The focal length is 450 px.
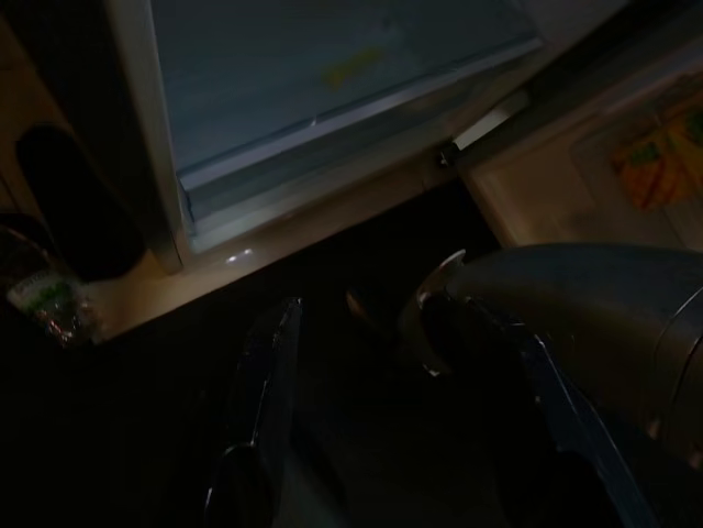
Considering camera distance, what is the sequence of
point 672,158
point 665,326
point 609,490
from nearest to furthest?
point 609,490
point 665,326
point 672,158

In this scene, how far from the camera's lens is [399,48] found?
0.415m

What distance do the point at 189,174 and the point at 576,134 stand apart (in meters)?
0.478

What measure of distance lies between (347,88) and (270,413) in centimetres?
38.5

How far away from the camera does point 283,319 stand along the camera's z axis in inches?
3.67

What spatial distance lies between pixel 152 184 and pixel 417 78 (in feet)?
0.983

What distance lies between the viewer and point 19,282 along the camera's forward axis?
0.527 meters

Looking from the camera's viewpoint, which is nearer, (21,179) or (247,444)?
(247,444)

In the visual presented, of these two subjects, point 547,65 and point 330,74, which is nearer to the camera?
point 330,74

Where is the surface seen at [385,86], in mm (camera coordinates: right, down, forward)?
(29, -172, 436)

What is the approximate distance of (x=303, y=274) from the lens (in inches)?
26.28

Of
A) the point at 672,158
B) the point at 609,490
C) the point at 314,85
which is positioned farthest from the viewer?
the point at 672,158

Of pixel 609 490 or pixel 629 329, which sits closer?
pixel 609 490

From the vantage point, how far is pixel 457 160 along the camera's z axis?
69.9 cm

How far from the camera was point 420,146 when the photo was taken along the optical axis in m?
0.644

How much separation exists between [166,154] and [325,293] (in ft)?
1.489

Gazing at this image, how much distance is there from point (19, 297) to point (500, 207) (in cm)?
64.7

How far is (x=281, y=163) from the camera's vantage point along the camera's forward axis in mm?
436

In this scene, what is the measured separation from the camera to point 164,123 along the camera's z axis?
203 mm

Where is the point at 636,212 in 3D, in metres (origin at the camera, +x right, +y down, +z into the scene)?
(0.355, -0.063, 0.562)

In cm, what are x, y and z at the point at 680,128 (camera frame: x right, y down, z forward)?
(34.7, -14.4, 47.5)

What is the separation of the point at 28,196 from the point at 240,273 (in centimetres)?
28.5

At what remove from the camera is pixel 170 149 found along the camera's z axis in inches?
9.04
